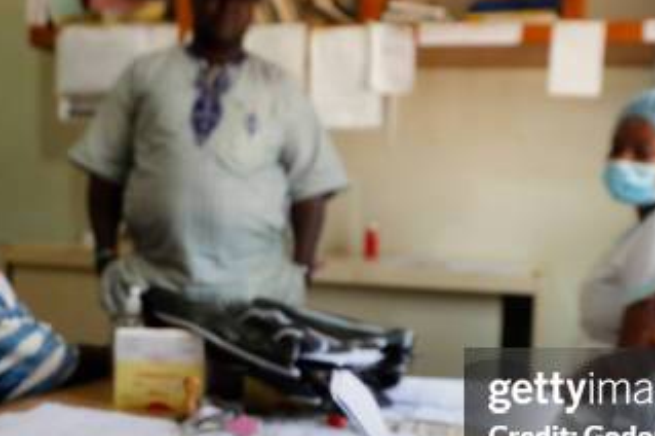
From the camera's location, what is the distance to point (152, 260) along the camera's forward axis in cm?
190

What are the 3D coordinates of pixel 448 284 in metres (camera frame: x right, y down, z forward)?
(0.36, 0.20, 2.17)

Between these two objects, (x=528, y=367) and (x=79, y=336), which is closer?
(x=528, y=367)

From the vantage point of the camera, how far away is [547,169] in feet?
8.65

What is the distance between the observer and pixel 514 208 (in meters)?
2.67

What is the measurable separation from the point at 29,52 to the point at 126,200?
1526mm

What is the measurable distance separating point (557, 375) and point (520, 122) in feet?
6.96

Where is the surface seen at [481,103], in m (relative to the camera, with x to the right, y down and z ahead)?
(0.56, -0.41, 2.70)

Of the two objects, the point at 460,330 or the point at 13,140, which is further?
the point at 13,140

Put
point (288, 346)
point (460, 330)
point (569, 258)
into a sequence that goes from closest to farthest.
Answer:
point (288, 346) → point (460, 330) → point (569, 258)

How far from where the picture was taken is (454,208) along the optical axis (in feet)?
8.95

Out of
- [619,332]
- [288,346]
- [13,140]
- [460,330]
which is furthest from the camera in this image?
[13,140]

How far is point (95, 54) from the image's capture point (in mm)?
2614

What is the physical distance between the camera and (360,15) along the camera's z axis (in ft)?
8.07

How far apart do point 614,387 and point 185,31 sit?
7.03 feet

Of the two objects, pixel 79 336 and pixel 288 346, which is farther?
pixel 79 336

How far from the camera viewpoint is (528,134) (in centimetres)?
265

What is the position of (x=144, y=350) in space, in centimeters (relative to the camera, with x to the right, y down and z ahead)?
(-27, 20, 110)

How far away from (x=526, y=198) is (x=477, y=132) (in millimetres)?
298

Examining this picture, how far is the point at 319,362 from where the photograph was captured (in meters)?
1.07

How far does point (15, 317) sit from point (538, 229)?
1.95 m

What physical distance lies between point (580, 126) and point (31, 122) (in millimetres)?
2177

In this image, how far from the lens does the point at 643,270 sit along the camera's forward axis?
150 centimetres
